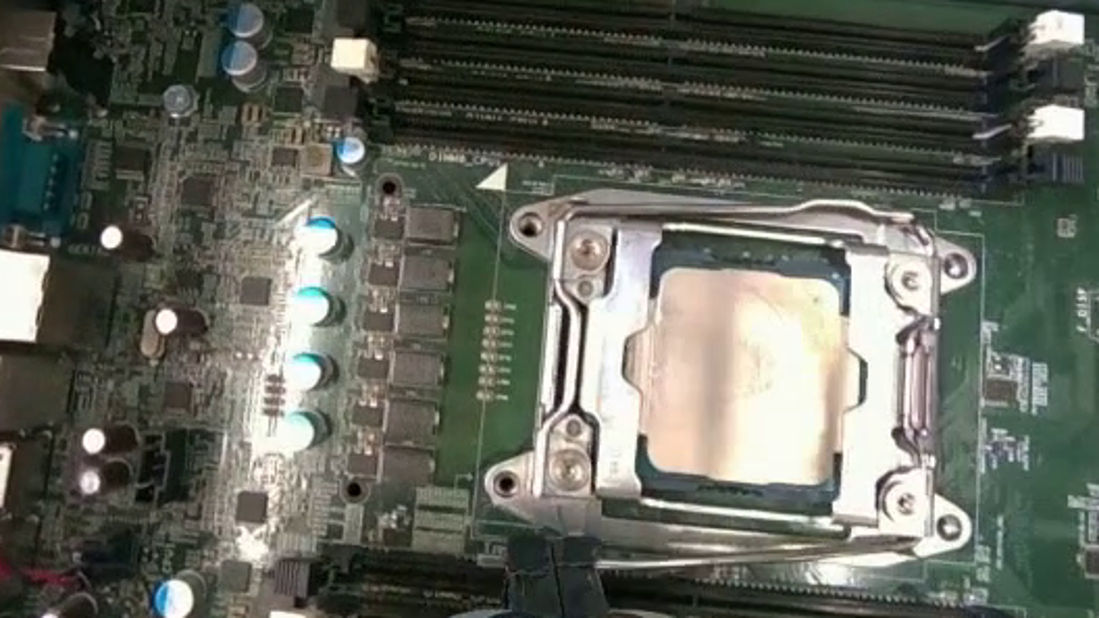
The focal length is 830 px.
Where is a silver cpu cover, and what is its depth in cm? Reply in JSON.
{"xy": [739, 390], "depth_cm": 17.1}
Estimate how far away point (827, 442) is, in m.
0.169
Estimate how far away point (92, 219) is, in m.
0.183
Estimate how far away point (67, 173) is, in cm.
18.3
